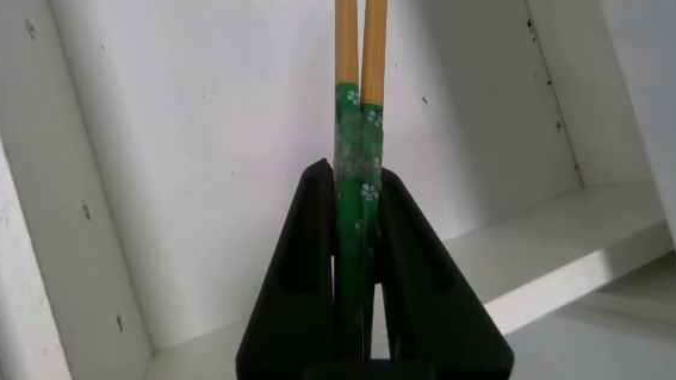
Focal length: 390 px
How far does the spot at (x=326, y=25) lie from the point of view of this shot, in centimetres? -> 30.8 centimetres
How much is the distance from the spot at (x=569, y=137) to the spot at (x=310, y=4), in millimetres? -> 262 millimetres
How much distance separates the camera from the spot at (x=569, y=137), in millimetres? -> 360 millimetres
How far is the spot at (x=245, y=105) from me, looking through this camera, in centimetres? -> 28.5 centimetres
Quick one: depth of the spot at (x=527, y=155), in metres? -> 0.350 metres
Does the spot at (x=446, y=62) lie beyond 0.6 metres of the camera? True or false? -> False
